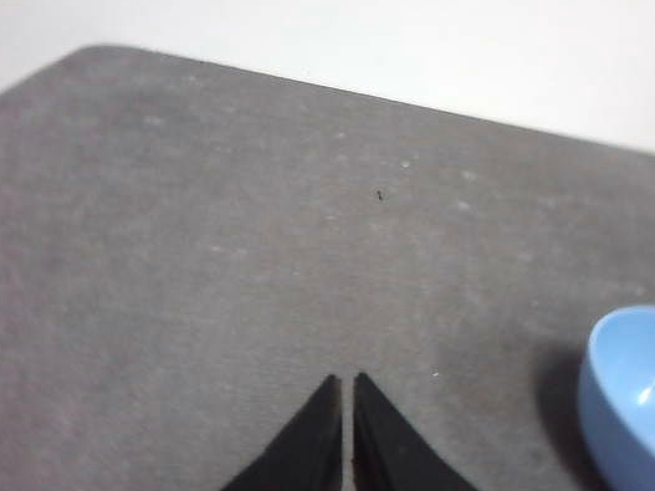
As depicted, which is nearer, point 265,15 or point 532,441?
point 532,441

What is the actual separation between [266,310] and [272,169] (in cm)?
18.5

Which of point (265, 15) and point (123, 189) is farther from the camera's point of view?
point (265, 15)

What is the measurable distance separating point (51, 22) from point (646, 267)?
0.674m

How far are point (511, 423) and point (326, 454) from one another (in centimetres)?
22.5

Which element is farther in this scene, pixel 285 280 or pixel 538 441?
pixel 285 280

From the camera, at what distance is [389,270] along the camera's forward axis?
0.382m

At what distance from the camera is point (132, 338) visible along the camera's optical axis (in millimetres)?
286

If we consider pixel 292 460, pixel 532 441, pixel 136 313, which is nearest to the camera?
pixel 292 460

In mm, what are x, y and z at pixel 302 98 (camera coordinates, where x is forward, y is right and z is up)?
(645, -28, 166)

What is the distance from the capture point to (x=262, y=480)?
0.080 metres

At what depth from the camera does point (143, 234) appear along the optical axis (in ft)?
1.191

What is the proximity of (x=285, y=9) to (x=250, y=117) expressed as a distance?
0.167 meters

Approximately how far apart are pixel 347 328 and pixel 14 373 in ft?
0.540

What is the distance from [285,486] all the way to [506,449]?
0.732 feet

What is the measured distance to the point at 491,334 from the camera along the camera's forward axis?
344 mm

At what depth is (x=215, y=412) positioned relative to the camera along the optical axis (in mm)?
257

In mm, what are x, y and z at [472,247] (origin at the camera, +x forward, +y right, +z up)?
(431, 112, -2)

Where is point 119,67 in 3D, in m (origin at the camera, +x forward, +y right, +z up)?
(0.612, -0.219, 0.188)

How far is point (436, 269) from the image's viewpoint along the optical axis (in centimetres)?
39.5

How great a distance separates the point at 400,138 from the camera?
602mm

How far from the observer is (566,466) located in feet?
0.882

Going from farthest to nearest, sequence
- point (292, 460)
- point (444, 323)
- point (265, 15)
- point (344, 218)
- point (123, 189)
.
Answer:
1. point (265, 15)
2. point (344, 218)
3. point (123, 189)
4. point (444, 323)
5. point (292, 460)
